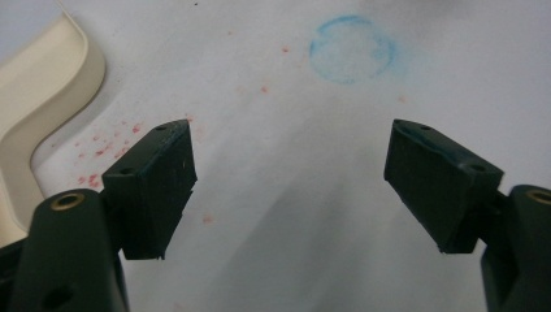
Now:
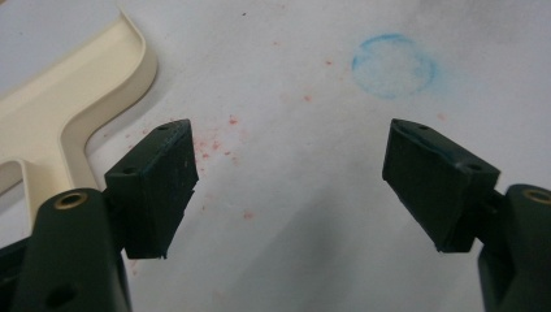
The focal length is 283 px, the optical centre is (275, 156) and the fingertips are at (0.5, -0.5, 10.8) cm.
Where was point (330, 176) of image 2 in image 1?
[291, 170]
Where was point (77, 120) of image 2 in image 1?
[18, 130]
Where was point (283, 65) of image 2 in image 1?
[239, 56]
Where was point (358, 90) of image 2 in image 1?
[316, 77]
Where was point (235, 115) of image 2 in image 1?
[191, 113]
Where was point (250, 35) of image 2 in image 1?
[203, 26]
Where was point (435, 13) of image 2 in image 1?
out of view
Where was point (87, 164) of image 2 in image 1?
[33, 178]
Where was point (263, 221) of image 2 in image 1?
[223, 224]
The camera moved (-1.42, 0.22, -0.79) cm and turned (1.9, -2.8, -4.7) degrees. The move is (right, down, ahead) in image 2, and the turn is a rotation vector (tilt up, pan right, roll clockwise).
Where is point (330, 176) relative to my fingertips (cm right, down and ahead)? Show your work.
Same point in image 1: (291, 170)
Lens distortion: small
With the camera's turn undone = (291, 170) rotated by (-1.9, 2.8, 4.7) degrees = (303, 181)
Disparity in x = 303 - 330 = -27 px
Pixels from centre = 303 - 275 = 28 px
Depth = (focal length · move right - pixels from centre · move ahead) / disparity = (283 · (-1.42) - 28 · (-0.79)) / (-27) = (-401.86 - (-22.12)) / (-27) = -379.74 / (-27) = 14.1 cm
Right of the camera = (x - centre x) · depth / focal length = (330 - 275) · 14.1 / 283 = 2.7 cm
Down from the camera = (y - centre y) · depth / focal length = (176 - 156) · 14.1 / 283 = 1.0 cm
From the fingertips = (right, down, depth) - fingertips = (2.7, 1.0, 14.1) - (0.5, -0.5, 10.8) = (2.2, 1.5, 3.3) cm
Would the fingertips close on that exact spot? no
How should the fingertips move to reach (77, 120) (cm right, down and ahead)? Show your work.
Same point in image 1: (18, 130)
Lens distortion: small
With the camera's turn undone = (18, 130) rotated by (-1.9, 2.8, 4.7) degrees = (45, 121)
Disparity in x = 45 - 77 = -32 px
Pixels from centre = 45 - 275 = -230 px
Depth = (focal length · move right - pixels from centre · move ahead) / disparity = (283 · (-1.42) - (-230) · (-0.79)) / (-32) = (-401.86 - 181.7) / (-32) = -583.56 / (-32) = 18.2 cm
Right of the camera ≈ -12.9 cm
Down from the camera ≈ -2.3 cm
From the fingertips = (right, down, depth) - fingertips = (-12.9, -2.3, 18.2) - (0.5, -0.5, 10.8) = (-13.4, -1.8, 7.4) cm
Would the fingertips close on that exact spot? no
